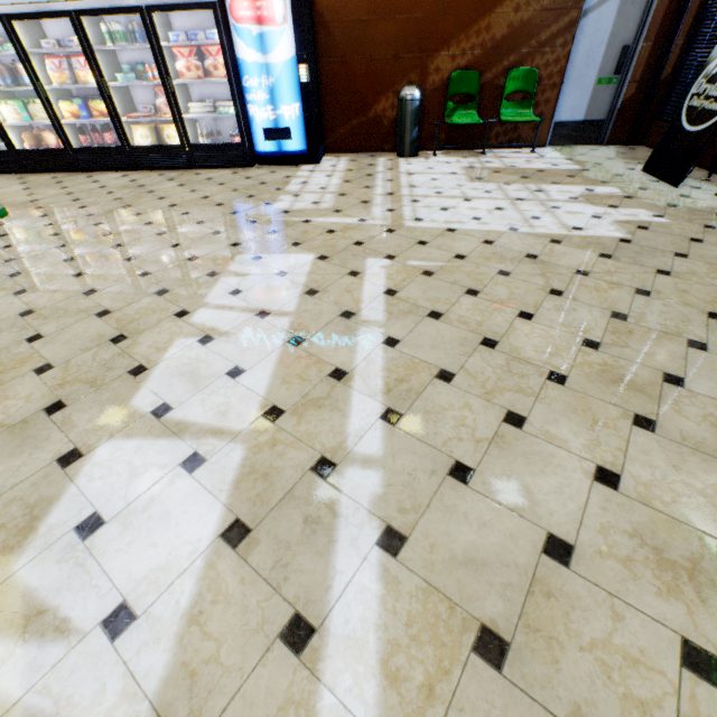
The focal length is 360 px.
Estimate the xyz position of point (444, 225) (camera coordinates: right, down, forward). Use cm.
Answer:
(91, -141, 381)

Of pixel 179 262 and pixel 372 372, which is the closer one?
pixel 372 372

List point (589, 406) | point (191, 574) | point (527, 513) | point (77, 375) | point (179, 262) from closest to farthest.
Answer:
point (191, 574) < point (527, 513) < point (589, 406) < point (77, 375) < point (179, 262)

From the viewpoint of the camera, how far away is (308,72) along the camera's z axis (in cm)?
524

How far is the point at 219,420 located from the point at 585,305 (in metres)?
2.57

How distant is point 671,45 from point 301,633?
334 inches

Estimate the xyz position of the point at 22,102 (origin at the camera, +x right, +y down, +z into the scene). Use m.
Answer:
(-5.42, -4.14, 5.79)

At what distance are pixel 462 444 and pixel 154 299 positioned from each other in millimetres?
2578

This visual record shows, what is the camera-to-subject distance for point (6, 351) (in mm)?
2426

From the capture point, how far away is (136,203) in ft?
15.8

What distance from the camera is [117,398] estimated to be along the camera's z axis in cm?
205

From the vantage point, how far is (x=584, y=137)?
628 cm

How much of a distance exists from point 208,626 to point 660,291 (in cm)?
342

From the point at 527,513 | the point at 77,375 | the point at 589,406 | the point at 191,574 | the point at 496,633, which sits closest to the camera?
the point at 496,633

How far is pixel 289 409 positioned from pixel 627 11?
25.0 feet

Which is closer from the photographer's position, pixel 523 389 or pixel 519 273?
pixel 523 389

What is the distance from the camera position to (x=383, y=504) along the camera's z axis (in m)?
1.51

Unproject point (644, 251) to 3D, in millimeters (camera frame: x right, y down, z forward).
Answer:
(2540, -950, 3182)

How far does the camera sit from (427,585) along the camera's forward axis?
4.20 feet

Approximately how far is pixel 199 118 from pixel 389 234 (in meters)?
4.25

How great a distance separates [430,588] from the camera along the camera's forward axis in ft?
4.17

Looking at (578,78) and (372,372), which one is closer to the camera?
(372,372)

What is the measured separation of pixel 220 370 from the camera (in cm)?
220
